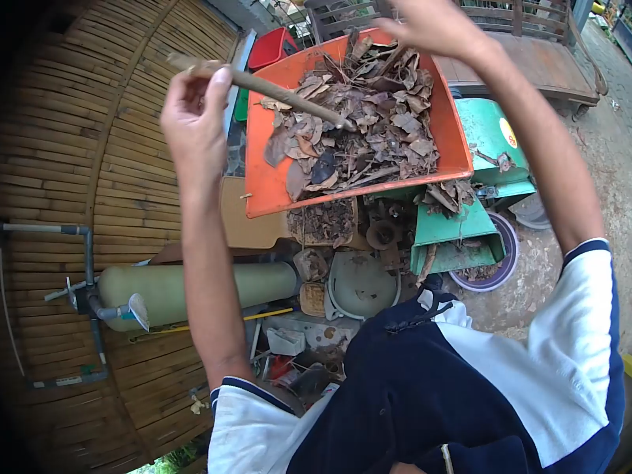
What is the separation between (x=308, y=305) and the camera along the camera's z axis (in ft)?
5.566

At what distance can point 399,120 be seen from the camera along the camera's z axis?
357 millimetres

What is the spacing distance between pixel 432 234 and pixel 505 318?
47.32 inches

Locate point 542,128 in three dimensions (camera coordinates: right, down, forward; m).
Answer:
(0.211, -0.109, 0.137)

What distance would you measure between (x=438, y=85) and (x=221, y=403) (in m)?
0.545

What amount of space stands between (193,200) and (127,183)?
999 millimetres

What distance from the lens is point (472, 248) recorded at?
0.589m

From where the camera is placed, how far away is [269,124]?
0.453 meters

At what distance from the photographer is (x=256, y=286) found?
3.972 feet

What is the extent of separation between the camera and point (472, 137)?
0.459 meters

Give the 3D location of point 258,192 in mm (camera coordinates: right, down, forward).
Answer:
(-106, -81, 434)

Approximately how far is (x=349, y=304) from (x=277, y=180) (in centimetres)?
121.3

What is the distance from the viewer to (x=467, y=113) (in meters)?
0.462

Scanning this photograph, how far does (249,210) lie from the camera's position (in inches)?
16.68

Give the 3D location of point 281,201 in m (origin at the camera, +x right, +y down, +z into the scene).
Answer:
(-0.066, -0.067, 0.458)

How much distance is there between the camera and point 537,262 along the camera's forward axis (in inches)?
40.57

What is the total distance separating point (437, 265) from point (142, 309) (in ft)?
2.826

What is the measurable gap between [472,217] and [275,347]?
1.356 metres
